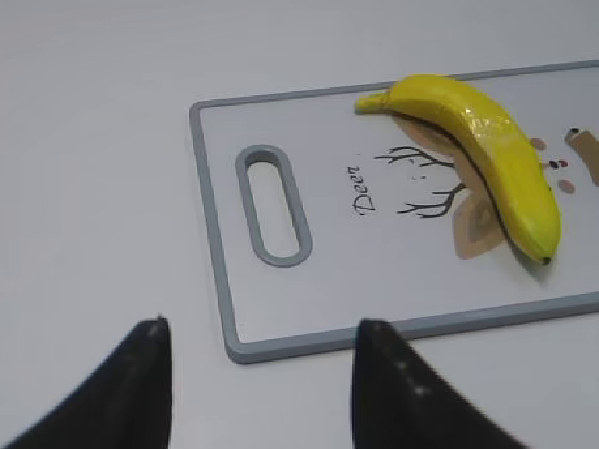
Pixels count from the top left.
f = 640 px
From the fingertips, how far forward (along the gripper axis) is the handle at (256,153)?
Answer: 357 millimetres.
Is the handle at (256,153) on the gripper's line, within 30 millimetres?
Answer: No.
